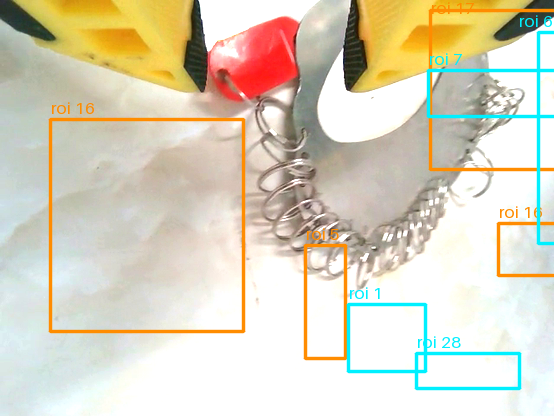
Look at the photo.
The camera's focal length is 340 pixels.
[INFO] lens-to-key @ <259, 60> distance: 12.2 cm
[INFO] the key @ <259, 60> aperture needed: 2.2 cm
